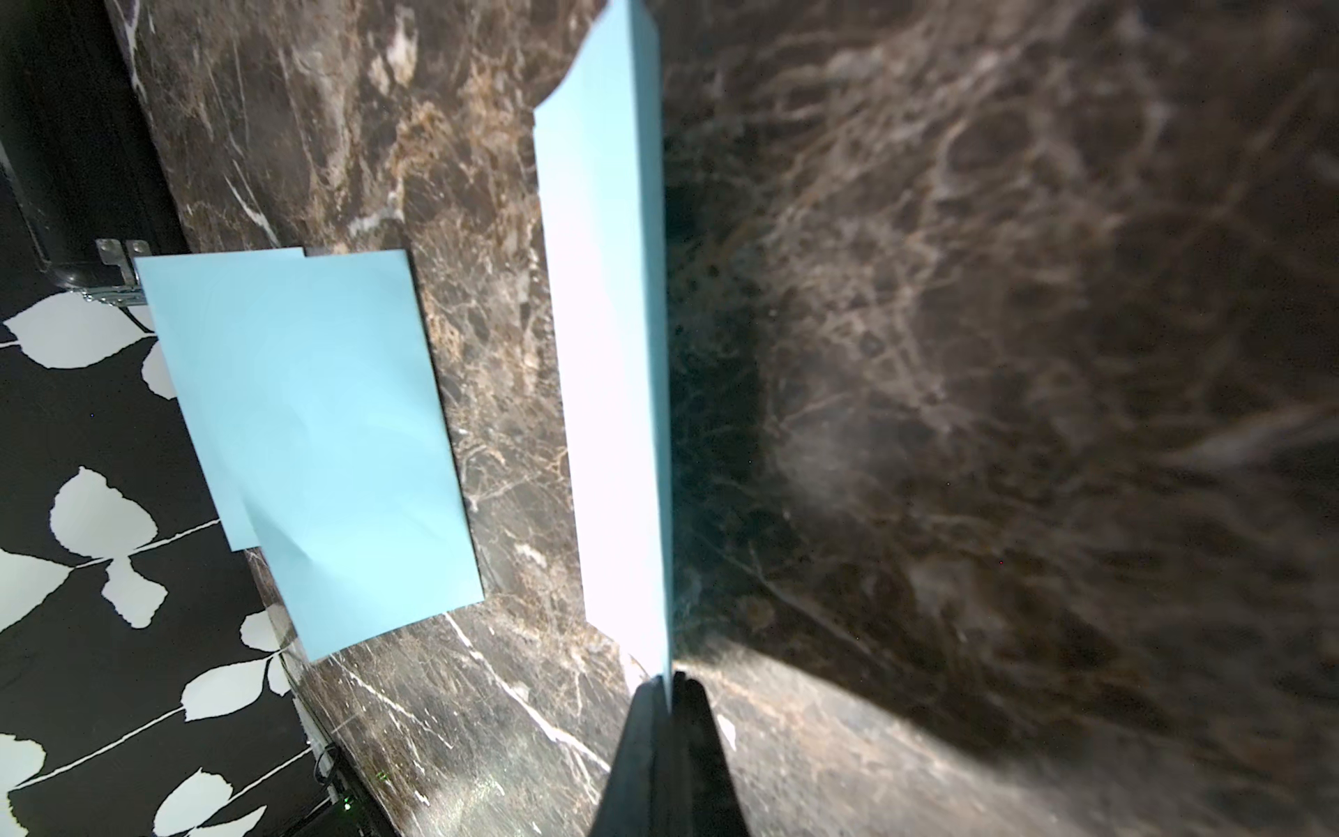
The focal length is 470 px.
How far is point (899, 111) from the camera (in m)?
0.061
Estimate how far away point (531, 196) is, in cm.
10.6
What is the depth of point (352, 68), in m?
0.136
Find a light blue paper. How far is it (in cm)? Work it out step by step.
Location: (295, 347)
Opposite edges: (271, 261), (383, 632)
Size in pixels = √((383 - 271)² + (632 - 261)²) = 388 px
Physical size ≈ 11.7 cm
Depth = focal length · physical size / size in pixels = 470 · 11.7 / 388 = 14.2 cm
